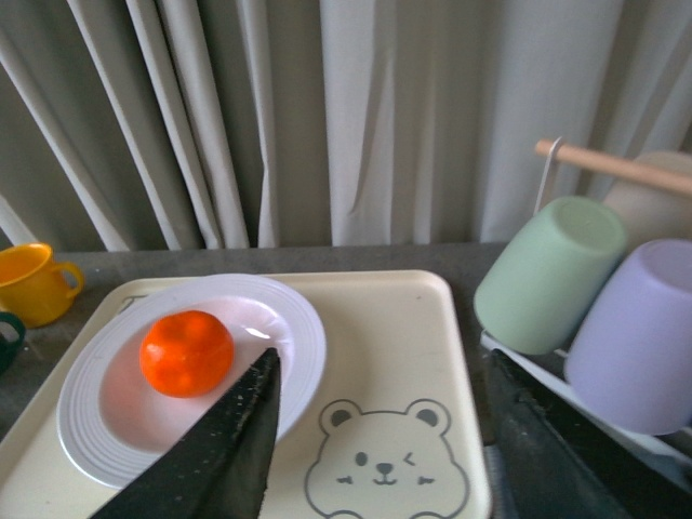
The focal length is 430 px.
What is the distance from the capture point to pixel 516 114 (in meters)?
0.421

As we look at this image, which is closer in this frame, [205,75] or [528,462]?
[528,462]

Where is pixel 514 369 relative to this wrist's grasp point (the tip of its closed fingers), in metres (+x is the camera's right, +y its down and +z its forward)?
(0.027, -0.001, -0.011)

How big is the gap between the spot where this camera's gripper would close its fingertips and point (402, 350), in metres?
0.308

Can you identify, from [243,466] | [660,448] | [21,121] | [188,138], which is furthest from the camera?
[21,121]

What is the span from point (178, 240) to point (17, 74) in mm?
233

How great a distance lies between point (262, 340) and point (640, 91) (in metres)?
0.423

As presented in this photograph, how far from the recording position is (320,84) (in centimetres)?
43.8

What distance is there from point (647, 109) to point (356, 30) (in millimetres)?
281

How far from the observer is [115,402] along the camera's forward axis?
1.160 ft

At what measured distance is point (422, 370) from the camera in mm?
381

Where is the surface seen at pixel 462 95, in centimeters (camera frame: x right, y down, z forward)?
(11.8, -17.3, 43.8)

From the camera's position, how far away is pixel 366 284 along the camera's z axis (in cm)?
48.1

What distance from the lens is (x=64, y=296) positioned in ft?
1.578

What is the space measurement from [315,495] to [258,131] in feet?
1.168

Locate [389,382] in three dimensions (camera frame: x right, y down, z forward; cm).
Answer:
(3.8, 10.2, 37.4)

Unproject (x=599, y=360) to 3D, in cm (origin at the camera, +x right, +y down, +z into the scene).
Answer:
(15.6, 5.9, 26.3)

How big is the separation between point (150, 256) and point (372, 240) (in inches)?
11.55

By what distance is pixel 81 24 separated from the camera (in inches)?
15.43

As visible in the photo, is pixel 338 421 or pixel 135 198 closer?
pixel 338 421

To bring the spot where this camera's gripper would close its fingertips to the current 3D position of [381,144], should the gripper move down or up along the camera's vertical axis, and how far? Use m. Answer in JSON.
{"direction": "up", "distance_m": 0.146}

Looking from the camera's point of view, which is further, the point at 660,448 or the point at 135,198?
the point at 135,198

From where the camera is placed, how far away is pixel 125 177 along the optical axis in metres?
0.532

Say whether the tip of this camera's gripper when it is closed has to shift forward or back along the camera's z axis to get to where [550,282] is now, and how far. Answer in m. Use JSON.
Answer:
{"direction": "forward", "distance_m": 0.175}

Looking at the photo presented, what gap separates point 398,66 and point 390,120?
0.050 m

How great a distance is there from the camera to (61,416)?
1.087 feet

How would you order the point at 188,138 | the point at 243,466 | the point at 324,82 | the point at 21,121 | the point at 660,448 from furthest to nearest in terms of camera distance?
the point at 21,121, the point at 188,138, the point at 324,82, the point at 660,448, the point at 243,466
